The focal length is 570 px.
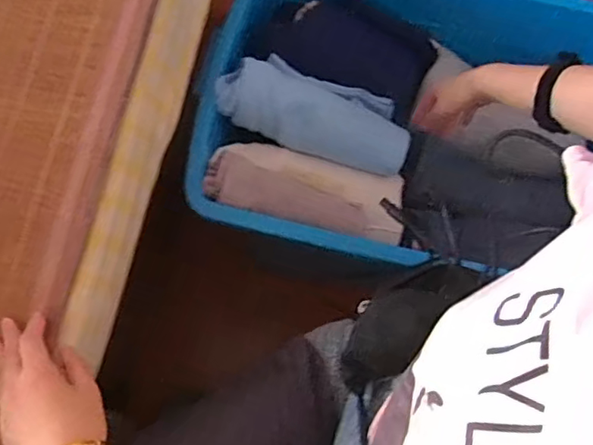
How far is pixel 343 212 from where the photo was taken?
2.433 feet

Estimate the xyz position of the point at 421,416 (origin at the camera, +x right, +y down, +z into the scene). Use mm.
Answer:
(73, 113, 333)

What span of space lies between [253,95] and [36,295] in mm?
366

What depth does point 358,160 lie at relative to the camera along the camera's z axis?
798 millimetres

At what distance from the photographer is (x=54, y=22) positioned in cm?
60.2

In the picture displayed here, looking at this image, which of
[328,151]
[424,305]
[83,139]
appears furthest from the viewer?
[328,151]

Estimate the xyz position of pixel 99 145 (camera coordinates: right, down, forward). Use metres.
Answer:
(-0.195, -0.076, 0.565)

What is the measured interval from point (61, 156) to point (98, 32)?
0.452 feet

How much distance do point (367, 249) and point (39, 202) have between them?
1.183ft

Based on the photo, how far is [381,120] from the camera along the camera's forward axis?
809 millimetres

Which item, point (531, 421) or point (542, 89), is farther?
point (542, 89)

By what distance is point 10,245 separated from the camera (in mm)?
531

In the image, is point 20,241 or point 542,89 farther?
point 542,89

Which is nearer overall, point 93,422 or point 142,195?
point 93,422

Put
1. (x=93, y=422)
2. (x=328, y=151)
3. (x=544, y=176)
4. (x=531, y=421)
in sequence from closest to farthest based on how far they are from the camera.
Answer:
(x=531, y=421)
(x=93, y=422)
(x=328, y=151)
(x=544, y=176)

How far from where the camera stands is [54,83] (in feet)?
1.90

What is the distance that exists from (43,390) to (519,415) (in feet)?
1.13

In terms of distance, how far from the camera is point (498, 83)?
670 millimetres

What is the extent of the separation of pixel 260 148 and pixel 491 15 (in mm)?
409

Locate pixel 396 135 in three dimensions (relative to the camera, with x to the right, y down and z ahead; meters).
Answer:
(0.141, -0.123, 0.807)

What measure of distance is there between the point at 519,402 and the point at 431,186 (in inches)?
23.42

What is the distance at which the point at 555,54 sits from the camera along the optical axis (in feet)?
2.93

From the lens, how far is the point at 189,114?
2.487 feet
